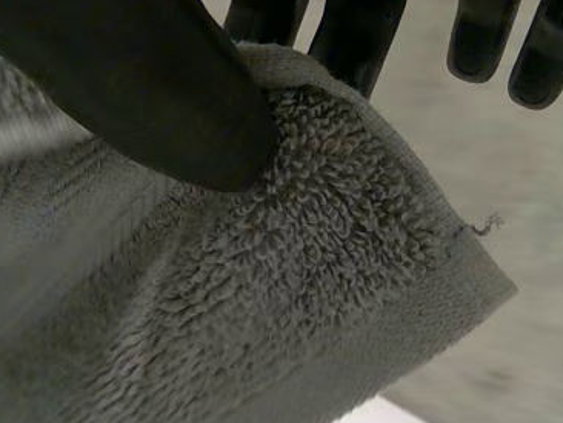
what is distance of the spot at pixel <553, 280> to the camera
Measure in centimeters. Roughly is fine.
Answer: 55
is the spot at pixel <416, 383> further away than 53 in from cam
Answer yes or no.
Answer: No
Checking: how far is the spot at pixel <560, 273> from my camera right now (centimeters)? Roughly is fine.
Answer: 55
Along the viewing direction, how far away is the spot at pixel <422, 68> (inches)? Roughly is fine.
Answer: 24
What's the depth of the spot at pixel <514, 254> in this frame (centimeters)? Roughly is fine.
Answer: 57
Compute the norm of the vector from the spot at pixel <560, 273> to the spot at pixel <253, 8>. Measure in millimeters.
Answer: 485
